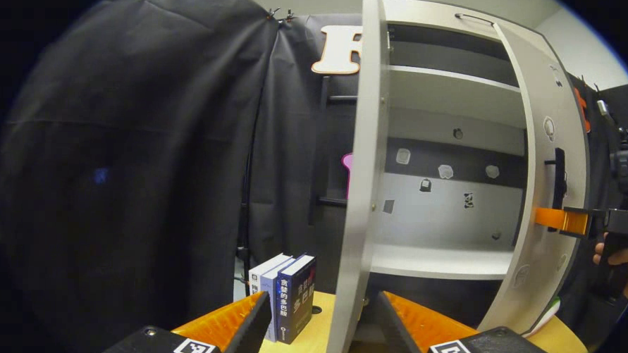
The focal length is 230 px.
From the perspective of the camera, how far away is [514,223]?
0.488 meters

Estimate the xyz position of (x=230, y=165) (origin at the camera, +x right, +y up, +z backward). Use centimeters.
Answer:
(-27.1, 4.5, -69.3)

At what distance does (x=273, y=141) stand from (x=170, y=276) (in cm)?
61.3

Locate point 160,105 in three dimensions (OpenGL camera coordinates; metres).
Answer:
(-0.380, 0.211, -0.439)

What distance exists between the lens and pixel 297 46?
803mm

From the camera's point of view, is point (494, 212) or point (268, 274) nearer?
point (268, 274)

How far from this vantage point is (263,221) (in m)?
0.754

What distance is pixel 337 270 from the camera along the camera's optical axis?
2.397ft

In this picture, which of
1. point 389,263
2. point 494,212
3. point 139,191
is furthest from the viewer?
point 494,212

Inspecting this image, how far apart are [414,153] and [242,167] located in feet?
1.775

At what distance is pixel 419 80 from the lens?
1.396 feet

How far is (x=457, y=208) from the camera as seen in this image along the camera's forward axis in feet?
1.820

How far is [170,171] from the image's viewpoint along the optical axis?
1.656 ft

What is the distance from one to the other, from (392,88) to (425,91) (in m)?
0.082

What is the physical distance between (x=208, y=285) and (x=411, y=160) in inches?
32.17

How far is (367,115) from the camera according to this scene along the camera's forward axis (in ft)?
0.460

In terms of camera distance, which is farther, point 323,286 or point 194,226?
point 323,286

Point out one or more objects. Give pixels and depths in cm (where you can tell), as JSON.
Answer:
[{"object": "cabinet", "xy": [450, 151], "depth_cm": 57.4}, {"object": "dark handle", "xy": [558, 180]}]
